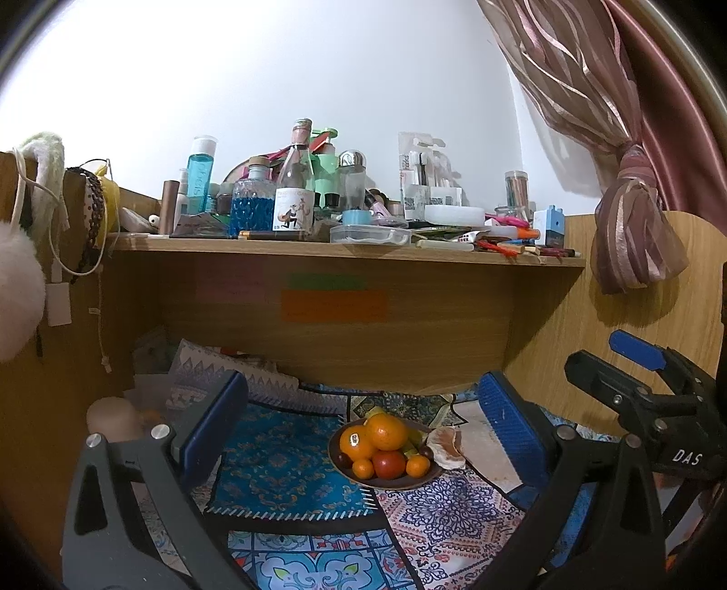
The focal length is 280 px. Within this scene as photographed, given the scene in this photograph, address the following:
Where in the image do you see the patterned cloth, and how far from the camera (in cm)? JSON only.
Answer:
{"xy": [432, 513], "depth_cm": 27.3}

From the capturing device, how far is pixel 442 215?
0.375 meters

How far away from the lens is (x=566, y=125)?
1.016 feet

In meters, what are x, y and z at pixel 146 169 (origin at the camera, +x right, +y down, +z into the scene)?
(-0.463, -0.265, 0.418)

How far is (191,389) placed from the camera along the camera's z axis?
31.8 cm

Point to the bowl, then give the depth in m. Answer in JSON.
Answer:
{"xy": [411, 482], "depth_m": 0.327}

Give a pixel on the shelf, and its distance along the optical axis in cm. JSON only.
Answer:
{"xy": [346, 254], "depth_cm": 30.7}

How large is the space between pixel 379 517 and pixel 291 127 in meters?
0.671

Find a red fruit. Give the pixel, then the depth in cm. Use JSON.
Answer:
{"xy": [390, 464], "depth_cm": 34.0}

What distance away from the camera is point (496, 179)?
57.6 centimetres

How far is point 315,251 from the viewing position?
0.300 m

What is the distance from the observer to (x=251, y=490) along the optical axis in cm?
29.4

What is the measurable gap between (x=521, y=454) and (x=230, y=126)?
0.631 meters

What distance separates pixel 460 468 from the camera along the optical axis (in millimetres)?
332

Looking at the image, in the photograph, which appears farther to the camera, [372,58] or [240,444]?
[372,58]

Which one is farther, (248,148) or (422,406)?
(422,406)

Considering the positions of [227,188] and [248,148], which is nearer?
[227,188]

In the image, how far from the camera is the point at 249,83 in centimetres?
43.7

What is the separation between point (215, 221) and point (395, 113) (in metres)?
0.437

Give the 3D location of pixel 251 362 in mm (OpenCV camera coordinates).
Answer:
(-204, 127, 469)

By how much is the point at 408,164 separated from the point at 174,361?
500 mm
